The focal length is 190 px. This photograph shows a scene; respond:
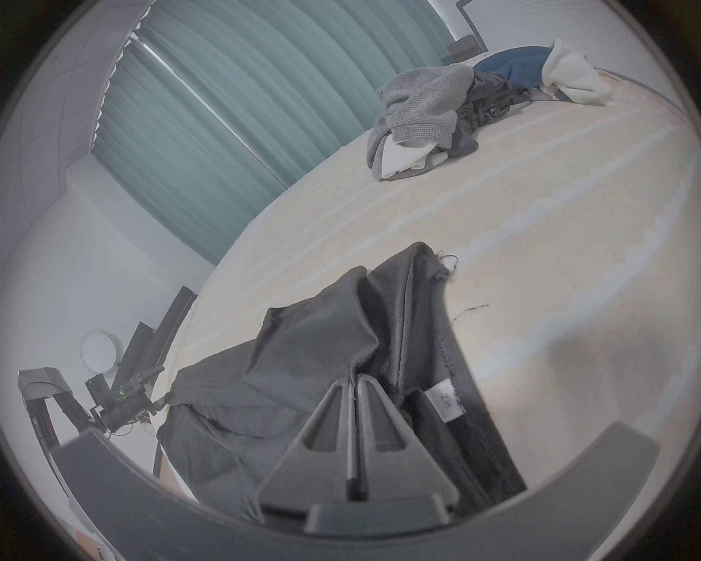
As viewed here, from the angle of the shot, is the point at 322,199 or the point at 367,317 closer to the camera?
the point at 367,317

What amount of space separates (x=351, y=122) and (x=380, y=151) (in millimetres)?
1218

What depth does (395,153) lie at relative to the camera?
23.4 centimetres

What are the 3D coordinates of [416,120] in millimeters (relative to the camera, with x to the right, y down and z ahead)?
(78, -191, 176)

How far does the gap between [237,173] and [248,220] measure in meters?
0.49

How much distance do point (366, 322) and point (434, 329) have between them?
4.0 centimetres

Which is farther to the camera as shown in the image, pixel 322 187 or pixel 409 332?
pixel 322 187

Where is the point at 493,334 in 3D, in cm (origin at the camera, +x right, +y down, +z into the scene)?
(7.8, 2.9, 8.6)

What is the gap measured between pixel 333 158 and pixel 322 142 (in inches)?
22.34

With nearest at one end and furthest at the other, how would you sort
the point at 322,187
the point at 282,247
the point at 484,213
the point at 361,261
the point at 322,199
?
the point at 484,213
the point at 361,261
the point at 282,247
the point at 322,199
the point at 322,187

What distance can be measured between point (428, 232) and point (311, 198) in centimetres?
43.6

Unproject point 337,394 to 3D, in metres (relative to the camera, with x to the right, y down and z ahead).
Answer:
(-0.005, 0.049, 0.075)

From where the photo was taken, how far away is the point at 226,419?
0.16 metres

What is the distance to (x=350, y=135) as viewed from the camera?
3.846 feet

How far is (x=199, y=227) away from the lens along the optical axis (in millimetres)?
1760

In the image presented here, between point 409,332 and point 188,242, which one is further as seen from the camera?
point 188,242

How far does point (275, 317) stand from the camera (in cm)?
18.7

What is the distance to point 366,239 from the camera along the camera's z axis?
21.2cm

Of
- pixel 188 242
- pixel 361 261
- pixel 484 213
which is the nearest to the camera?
pixel 484 213

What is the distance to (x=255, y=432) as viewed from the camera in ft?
0.43

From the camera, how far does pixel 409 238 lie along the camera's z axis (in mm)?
171

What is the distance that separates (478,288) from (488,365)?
4.8 cm

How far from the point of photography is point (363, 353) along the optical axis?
10.0 centimetres
